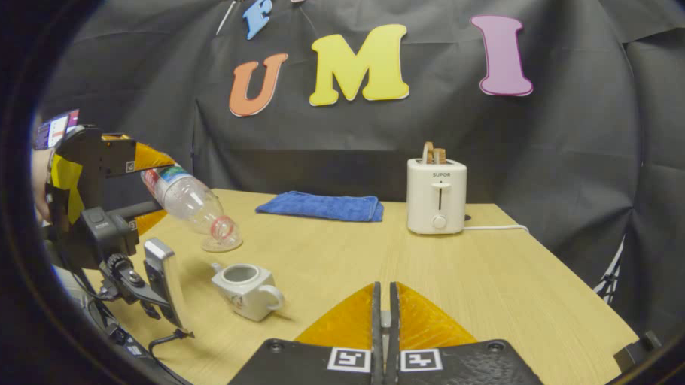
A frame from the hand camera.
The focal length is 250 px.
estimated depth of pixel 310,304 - 11 inches
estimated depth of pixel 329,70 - 29 inches
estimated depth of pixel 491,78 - 19 inches
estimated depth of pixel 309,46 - 30 inches
